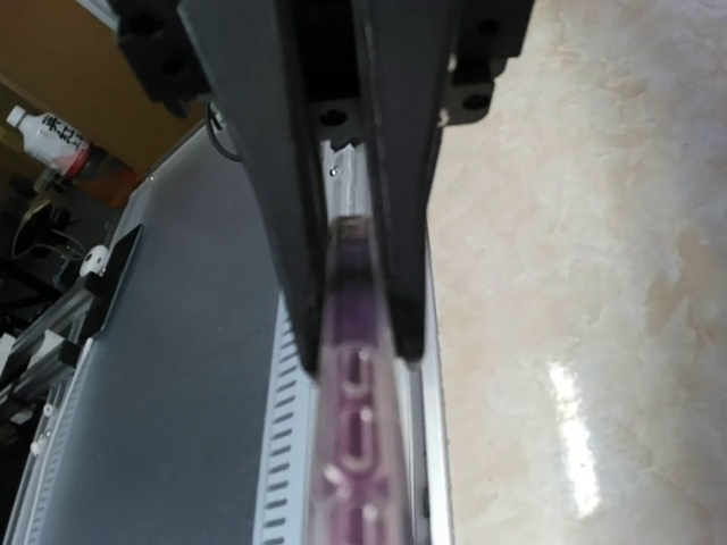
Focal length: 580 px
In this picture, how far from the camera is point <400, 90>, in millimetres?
Close to 102 millimeters.
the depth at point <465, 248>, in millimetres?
I'd estimate 318 millimeters.
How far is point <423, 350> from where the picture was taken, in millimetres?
That's 103 millimeters.
